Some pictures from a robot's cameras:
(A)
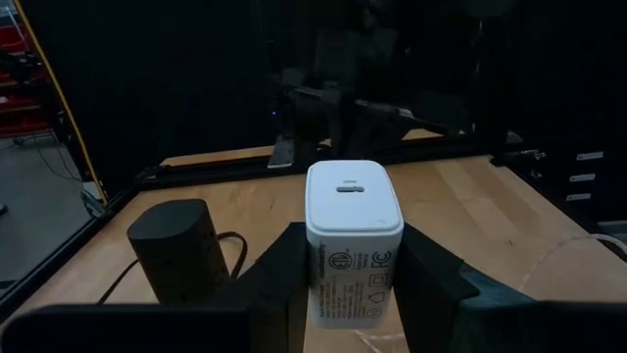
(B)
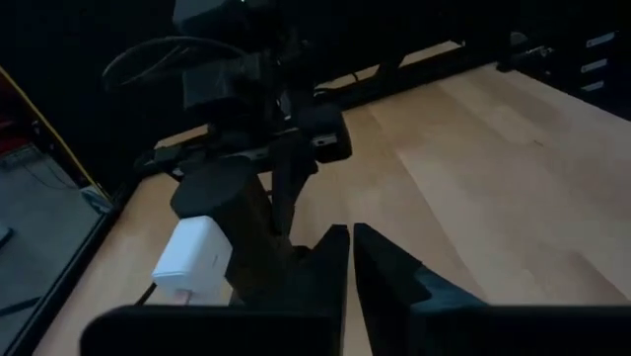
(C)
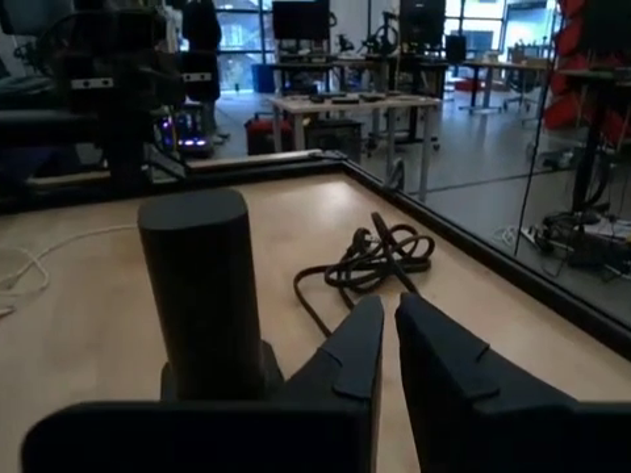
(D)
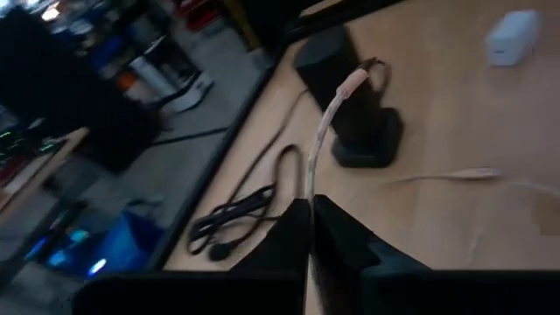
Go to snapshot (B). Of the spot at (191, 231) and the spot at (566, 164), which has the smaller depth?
The spot at (191, 231).

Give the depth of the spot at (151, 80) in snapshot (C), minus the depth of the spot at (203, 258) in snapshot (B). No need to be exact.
30 centimeters.

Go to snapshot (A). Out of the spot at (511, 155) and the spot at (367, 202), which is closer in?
The spot at (367, 202).

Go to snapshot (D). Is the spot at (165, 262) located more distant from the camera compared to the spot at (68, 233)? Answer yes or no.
No.

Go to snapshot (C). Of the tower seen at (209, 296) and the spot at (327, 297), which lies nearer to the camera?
The tower seen at (209, 296).

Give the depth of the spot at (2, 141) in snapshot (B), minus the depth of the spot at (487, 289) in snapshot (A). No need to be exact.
320 centimeters.

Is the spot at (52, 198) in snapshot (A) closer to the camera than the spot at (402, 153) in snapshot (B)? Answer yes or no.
No.

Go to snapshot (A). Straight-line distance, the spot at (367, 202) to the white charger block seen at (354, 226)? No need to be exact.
Around 1 centimeter.

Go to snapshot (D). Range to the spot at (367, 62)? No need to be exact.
Around 48 centimeters.

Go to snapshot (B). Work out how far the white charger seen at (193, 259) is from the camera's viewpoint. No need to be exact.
Around 19 centimeters.

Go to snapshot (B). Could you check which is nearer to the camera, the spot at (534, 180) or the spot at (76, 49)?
The spot at (534, 180).

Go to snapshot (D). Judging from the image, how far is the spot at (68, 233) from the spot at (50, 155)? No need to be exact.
Around 53 centimeters.

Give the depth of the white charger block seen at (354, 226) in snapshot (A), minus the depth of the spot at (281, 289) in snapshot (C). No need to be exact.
-35 centimeters.

